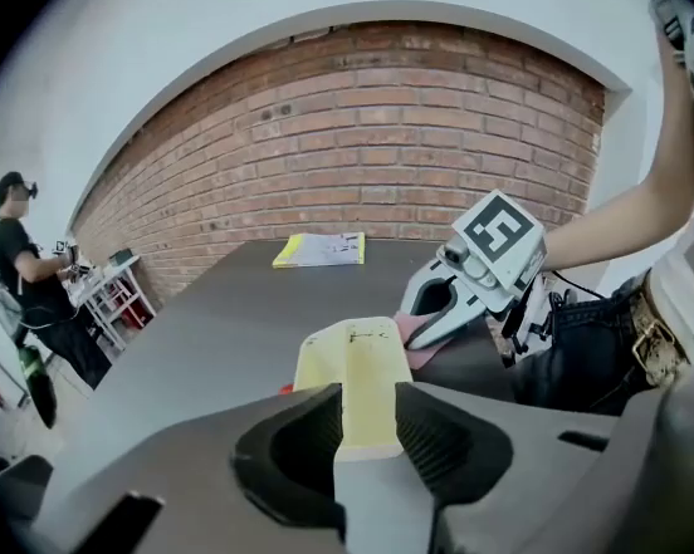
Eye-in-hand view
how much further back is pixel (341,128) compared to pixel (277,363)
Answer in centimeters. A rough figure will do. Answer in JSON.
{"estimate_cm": 22}

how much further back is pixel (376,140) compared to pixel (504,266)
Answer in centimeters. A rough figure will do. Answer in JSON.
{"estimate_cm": 37}

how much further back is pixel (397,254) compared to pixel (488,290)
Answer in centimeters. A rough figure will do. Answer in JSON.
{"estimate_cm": 38}

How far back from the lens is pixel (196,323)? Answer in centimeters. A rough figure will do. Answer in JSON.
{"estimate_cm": 39}

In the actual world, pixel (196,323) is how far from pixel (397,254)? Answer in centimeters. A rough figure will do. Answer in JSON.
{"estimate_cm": 56}

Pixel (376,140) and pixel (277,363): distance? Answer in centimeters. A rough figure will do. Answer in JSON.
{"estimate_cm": 63}

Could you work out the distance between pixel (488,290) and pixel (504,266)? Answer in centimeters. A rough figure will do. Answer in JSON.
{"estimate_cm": 4}

